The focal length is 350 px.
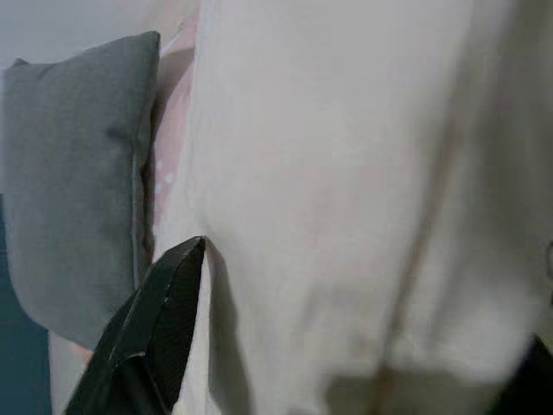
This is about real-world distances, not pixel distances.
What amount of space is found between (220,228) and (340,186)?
1.71 inches

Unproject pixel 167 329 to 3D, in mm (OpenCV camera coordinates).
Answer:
(-25, 29, 79)

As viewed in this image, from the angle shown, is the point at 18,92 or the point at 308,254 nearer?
the point at 308,254

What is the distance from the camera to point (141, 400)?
2.80 inches

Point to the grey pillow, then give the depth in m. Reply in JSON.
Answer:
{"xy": [70, 181], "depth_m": 0.456}

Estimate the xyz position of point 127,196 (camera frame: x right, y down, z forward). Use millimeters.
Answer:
(-191, -9, 446)

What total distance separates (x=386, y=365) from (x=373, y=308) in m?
0.012

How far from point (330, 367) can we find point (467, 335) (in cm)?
2.7

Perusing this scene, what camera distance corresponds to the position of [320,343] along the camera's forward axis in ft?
0.234

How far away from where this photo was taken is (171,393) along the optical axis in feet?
0.257

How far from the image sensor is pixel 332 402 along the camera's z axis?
7.0 cm

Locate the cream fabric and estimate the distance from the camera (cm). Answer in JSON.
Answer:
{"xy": [346, 191], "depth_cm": 6.9}

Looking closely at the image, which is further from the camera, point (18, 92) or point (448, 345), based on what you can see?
point (18, 92)

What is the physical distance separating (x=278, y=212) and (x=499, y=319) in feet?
0.158

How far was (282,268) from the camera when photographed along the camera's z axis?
79mm

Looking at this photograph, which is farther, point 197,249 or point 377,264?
point 197,249

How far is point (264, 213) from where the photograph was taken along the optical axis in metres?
0.085

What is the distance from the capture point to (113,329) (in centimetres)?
7.5

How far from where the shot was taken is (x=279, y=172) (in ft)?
0.267
